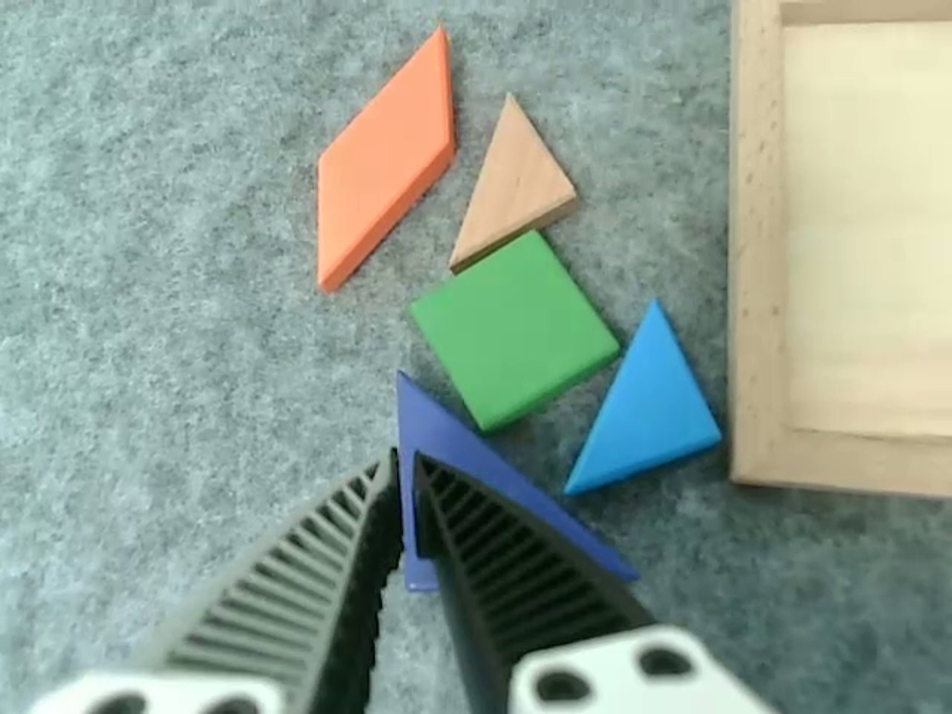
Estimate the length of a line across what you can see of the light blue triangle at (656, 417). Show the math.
Actual size: about 2.2 cm
Edge pixels: (608, 395), (713, 444)
Size in pixels = sqrt((713 - 608)^2 + (444 - 395)^2) = 116 px
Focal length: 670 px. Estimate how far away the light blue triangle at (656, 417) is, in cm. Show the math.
Depth = focal length * actual size / size in pixels = 670 * 2.2 / 116 = 12.7 cm
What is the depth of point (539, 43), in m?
0.175
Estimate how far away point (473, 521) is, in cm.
10.1
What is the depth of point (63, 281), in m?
0.180
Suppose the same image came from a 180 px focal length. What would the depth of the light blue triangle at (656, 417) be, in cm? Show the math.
Depth = focal length * actual size / size in pixels = 180 * 2.2 / 116 = 3.4 cm
